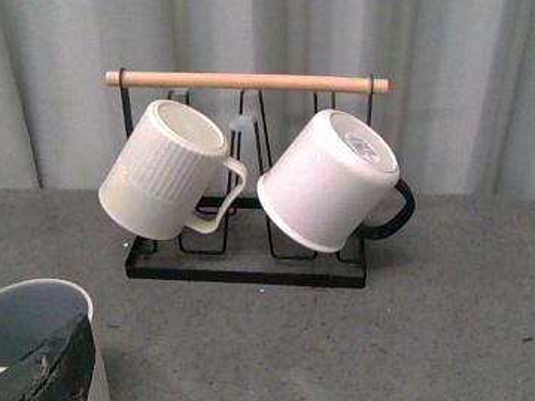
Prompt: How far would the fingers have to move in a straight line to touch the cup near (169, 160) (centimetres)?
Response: About 38.9cm from the cup near (169, 160).

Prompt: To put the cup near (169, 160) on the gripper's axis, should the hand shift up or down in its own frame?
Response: Move down.

